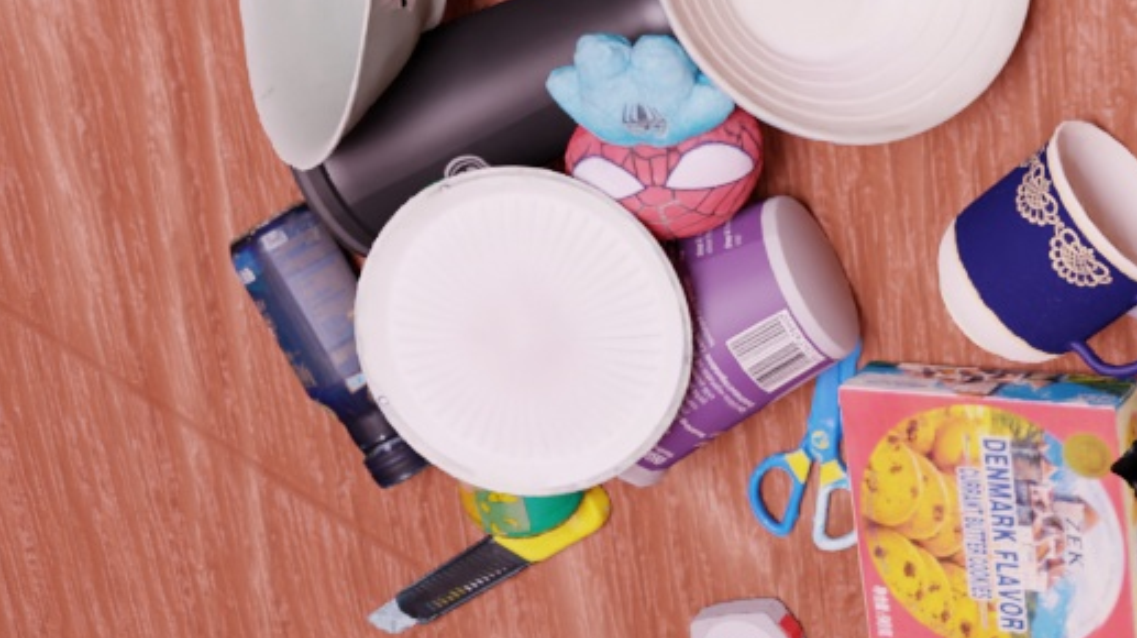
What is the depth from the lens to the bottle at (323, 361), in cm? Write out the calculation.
Edges: (266, 221), (414, 475)
Physical span parallel to the image plane ≈ 15.9 cm
Span in the image = √((414 - 266)² + (475 - 221)²) = 294 px
Focal length ≈ 2020 px
Distance = focal length · physical span / span in the image = 2020 · 15.9 / 294 = 109.2 cm
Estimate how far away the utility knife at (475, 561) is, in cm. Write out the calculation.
Edges: (368, 617), (604, 490)
Physical span parallel to the image plane ≈ 15.1 cm
Span in the image = √((604 - 368)² + (617 - 490)²) = 268 px
Distance = focal length · physical span / span in the image = 2020 · 15.1 / 268 = 113.8 cm
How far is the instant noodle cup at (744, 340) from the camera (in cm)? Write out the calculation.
Edges: (621, 478), (860, 323)
Physical span parallel to the image plane ≈ 13.8 cm
Span in the image = √((860 - 621)² + (478 - 323)²) = 285 px
Distance = focal length · physical span / span in the image = 2020 · 13.8 / 285 = 97.8 cm
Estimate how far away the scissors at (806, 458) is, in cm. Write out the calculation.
Edges: (854, 347), (849, 549)
Physical span parallel to the image plane ≈ 10.3 cm
Span in the image = √((854 - 849)² + (549 - 347)²) = 202 px
Distance = focal length · physical span / span in the image = 2020 · 10.3 / 202 = 103.0 cm
